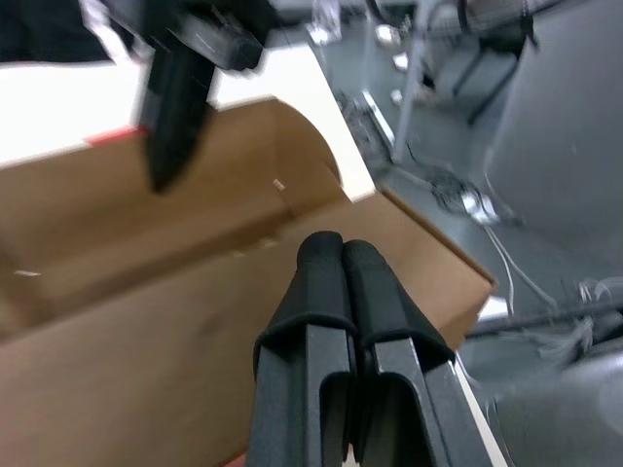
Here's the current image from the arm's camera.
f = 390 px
### What's the range from the camera to the spot at [164, 437] (centimetres)? Just the number.
9.7

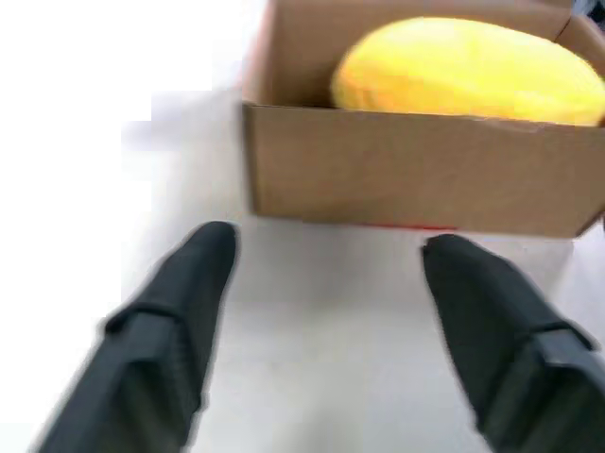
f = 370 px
### What's the range from the camera to the spot at [534, 302] (centimetres)? Just the number.
6.8

